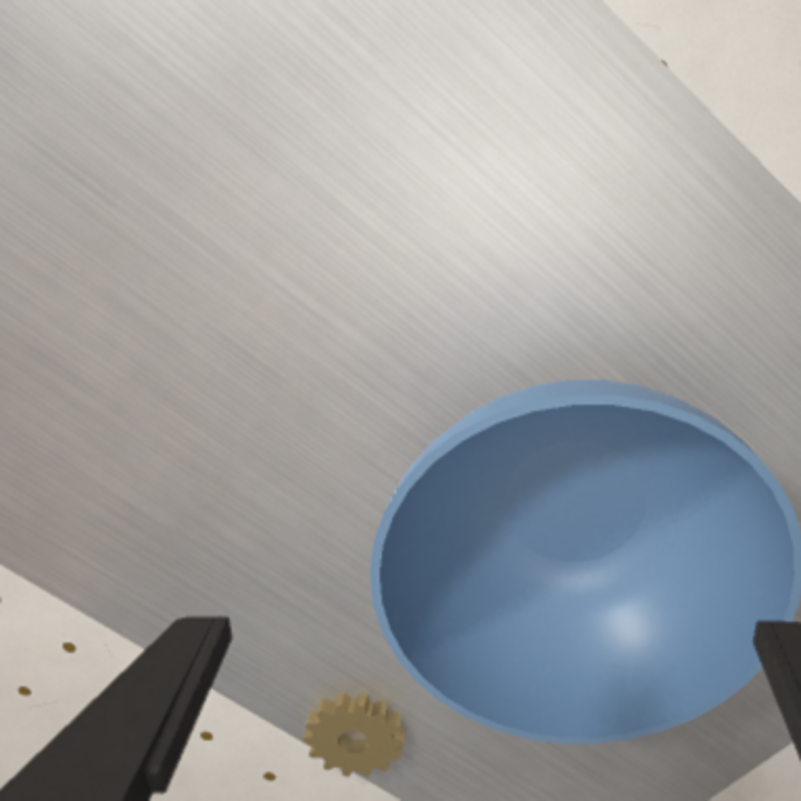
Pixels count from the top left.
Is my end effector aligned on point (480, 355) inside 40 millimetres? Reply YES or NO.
YES
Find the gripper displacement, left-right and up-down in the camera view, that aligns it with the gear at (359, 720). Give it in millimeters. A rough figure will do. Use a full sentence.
In its own frame, the gripper should go toward the gear at (359, 720) by 58 millimetres to the left and 184 millimetres down.
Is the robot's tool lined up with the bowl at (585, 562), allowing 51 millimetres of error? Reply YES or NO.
NO
